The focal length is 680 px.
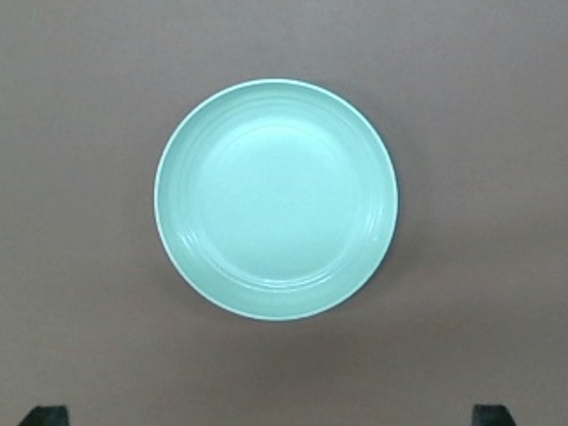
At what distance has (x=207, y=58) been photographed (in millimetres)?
562

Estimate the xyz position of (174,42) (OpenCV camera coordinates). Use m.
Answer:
(-0.091, -0.142, 0.562)

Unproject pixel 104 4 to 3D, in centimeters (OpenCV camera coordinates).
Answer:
(-14.9, -17.4, 56.0)

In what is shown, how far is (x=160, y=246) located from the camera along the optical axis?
0.59 metres

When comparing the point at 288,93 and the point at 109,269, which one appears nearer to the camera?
the point at 288,93

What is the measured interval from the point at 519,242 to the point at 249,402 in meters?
0.27

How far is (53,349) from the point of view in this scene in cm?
61.4

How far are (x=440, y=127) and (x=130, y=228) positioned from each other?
0.909 feet

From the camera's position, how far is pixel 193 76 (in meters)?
0.56

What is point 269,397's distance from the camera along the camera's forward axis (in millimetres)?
606

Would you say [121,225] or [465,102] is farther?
[121,225]

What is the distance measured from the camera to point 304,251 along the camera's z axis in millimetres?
577

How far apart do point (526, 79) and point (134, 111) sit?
1.078 ft

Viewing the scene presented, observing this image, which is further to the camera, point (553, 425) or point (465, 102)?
point (553, 425)

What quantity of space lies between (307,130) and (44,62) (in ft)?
0.75

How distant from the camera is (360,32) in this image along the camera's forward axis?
1.804 ft

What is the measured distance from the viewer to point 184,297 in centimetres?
59.7

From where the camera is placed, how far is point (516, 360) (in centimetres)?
58.5

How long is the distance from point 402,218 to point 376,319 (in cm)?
9.1

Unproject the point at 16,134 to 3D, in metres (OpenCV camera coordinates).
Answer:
(-0.227, -0.068, 0.584)

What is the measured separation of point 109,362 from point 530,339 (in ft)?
1.20
